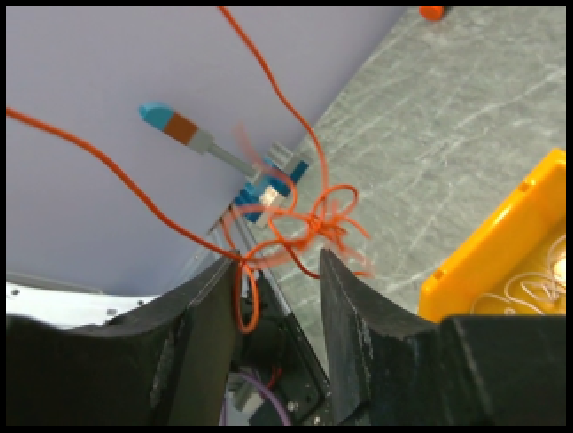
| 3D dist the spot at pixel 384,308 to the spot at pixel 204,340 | 4.6 cm. |
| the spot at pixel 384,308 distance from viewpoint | 8.4 cm. |
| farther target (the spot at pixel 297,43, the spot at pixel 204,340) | The spot at pixel 297,43. |
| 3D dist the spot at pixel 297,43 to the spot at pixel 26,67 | 37.0 cm. |
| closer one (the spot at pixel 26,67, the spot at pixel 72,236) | The spot at pixel 26,67. |
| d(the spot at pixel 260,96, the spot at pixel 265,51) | 6.8 cm. |
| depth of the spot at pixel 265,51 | 52.8 cm. |
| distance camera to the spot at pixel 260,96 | 56.2 cm. |
